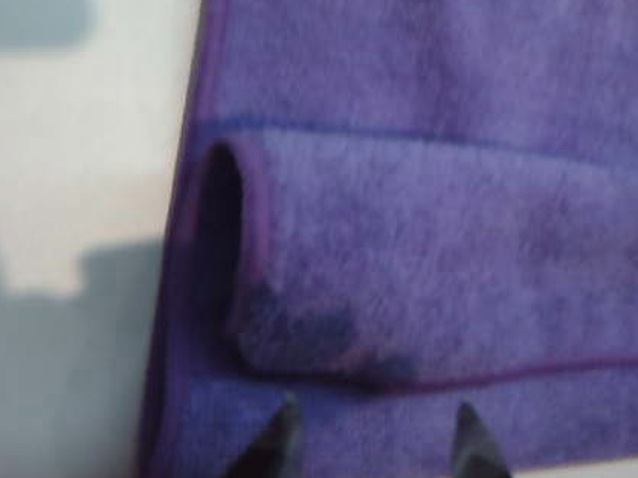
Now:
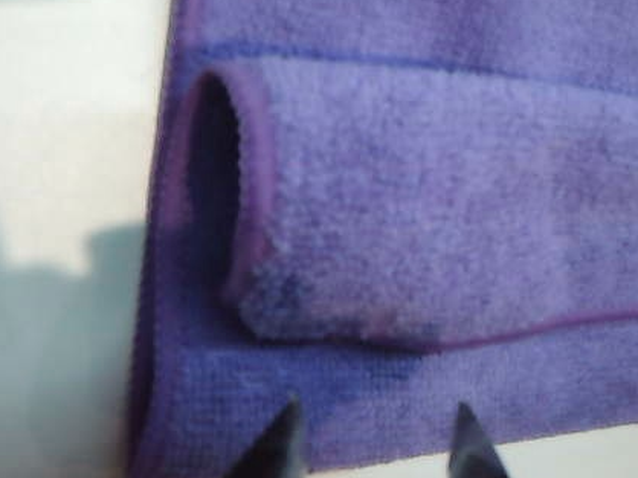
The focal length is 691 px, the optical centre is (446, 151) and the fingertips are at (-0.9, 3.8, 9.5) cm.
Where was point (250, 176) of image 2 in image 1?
[250, 226]
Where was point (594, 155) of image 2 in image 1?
[556, 215]
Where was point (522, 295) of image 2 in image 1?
[494, 339]
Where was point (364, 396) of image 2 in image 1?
[350, 426]
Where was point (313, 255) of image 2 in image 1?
[302, 294]
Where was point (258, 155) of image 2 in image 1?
[258, 208]
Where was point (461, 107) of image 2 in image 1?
[435, 171]
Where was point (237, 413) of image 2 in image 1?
[237, 437]
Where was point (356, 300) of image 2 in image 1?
[340, 335]
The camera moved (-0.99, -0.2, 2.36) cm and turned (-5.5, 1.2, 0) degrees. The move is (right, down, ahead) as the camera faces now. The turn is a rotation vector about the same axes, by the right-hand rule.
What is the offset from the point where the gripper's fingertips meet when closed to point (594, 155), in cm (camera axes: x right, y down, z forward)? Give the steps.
Match in image 1: (556, 215)
Lens distortion: small
Without the rotation = (556, 215) rotated by (5.5, -1.2, 0) degrees = (541, 148)
Shift in x = 541 - 594 = -53 px
Pixels from centre = 541 - 446 = 95 px
Depth = (focal length · move right - pixels from centre · move ahead) / shift = (691 · (-0.99) - 95 · 2.36) / (-53) = (-684.09 - 224.2) / (-53) = -908.29 / (-53) = 17.1 cm
Right of the camera = (x - centre x) · depth / focal length = (594 - 446) · 17.1 / 691 = 3.7 cm
Down from the camera = (y - centre y) · depth / focal length = (155 - 151) · 17.1 / 691 = 0.1 cm
From the fingertips = (right, down, depth) - fingertips = (3.7, 0.1, 17.1) - (-0.9, 3.8, 9.5) = (4.6, -3.7, 7.6) cm
Would closing now pinch that exact spot? no
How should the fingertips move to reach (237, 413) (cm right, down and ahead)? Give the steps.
Match in image 1: (237, 437)
Lens distortion: small
Without the rotation = (237, 437) rotated by (5.5, -1.2, 0) degrees = (229, 364)
Shift in y = 364 - 413 = -49 px
Pixels from centre = 364 - 151 = 213 px
Depth = (focal length · move down - pixels from centre · move ahead) / shift = (691 · (-0.2) - 213 · 2.36) / (-49) = (-138.2 - 502.68) / (-49) = -640.88 / (-49) = 13.1 cm
Right of the camera = (x - centre x) · depth / focal length = (237 - 446) · 13.1 / 691 = -4.0 cm
Down from the camera = (y - centre y) · depth / focal length = (413 - 151) · 13.1 / 691 = 5.0 cm
From the fingertips = (right, down, depth) - fingertips = (-4.0, 5.0, 13.1) - (-0.9, 3.8, 9.5) = (-3.1, 1.2, 3.6) cm
Would closing now pinch that exact spot? no
